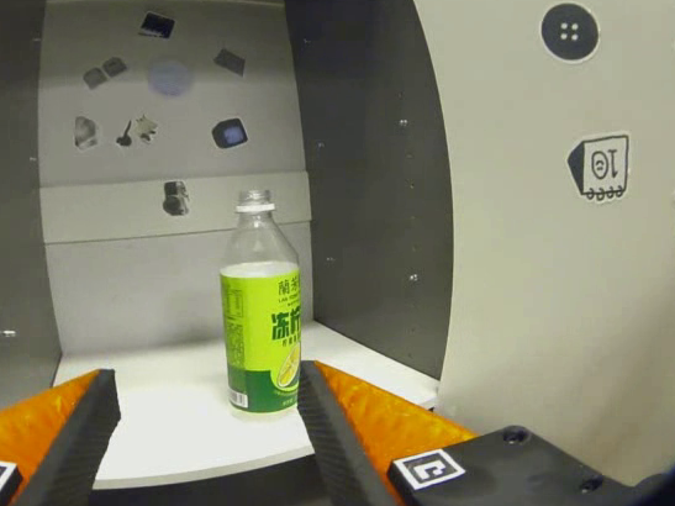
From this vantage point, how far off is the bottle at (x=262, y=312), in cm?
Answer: 29
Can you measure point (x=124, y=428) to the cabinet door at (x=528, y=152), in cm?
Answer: 39
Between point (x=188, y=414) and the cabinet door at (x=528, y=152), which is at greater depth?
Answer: point (x=188, y=414)
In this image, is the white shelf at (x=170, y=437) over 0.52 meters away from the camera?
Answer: No.
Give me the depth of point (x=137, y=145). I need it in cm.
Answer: 42
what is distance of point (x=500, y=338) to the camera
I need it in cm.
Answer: 28
